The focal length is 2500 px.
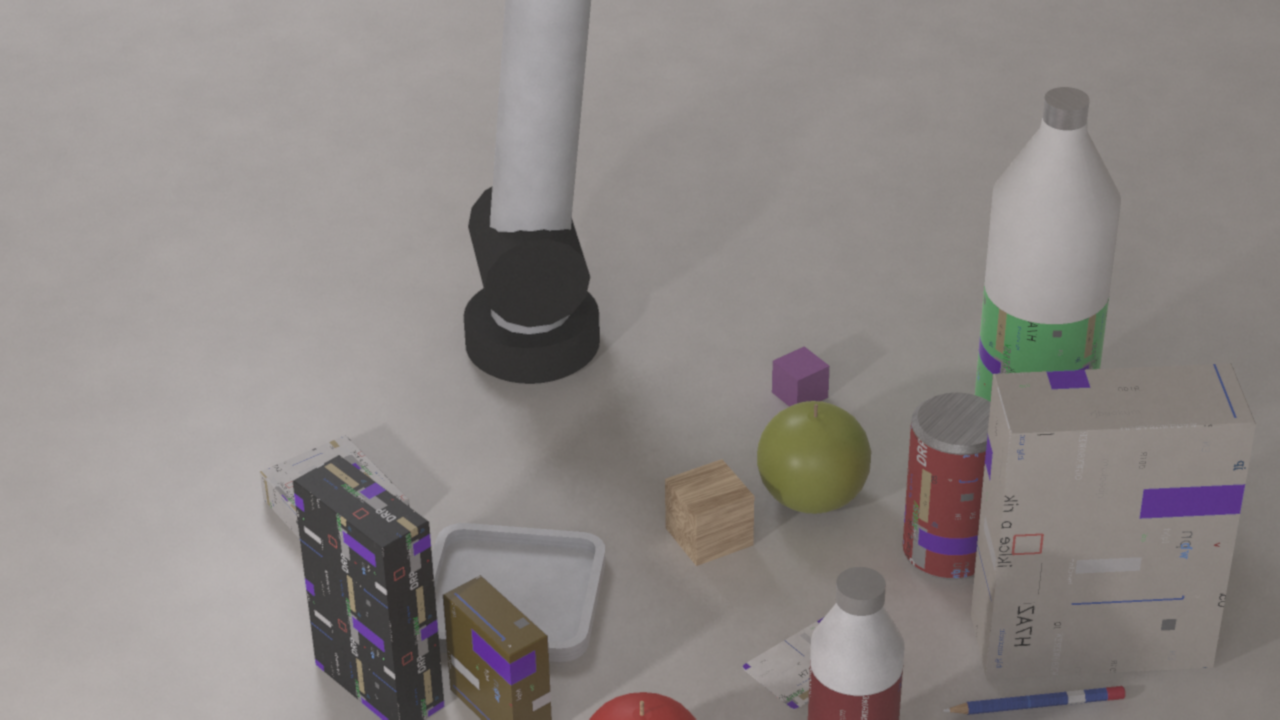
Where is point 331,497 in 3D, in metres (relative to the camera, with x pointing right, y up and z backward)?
(-0.196, -0.087, -1.584)

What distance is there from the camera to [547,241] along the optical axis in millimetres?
1872

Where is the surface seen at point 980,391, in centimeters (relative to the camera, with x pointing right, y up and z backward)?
(24.7, -2.3, -181.5)

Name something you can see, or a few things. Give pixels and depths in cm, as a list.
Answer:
- box (495, 655): 159.5 cm
- bottle (856, 654): 152.0 cm

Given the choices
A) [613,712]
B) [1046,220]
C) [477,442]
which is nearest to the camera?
[613,712]

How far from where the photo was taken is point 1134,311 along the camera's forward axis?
2010 mm

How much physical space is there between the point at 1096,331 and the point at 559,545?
41.0cm

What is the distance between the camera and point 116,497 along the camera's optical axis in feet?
6.041

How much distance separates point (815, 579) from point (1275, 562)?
0.327 metres

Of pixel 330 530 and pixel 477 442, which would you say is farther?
pixel 477 442

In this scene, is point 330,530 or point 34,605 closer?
point 330,530

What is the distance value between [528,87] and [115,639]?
1.602 feet

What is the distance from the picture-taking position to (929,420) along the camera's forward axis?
1707 mm

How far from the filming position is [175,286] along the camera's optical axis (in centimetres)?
205.3

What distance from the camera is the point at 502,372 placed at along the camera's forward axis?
1938 mm

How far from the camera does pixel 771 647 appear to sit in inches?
67.21

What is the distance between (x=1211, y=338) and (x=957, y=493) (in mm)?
377

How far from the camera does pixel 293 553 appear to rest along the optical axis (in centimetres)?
179.0
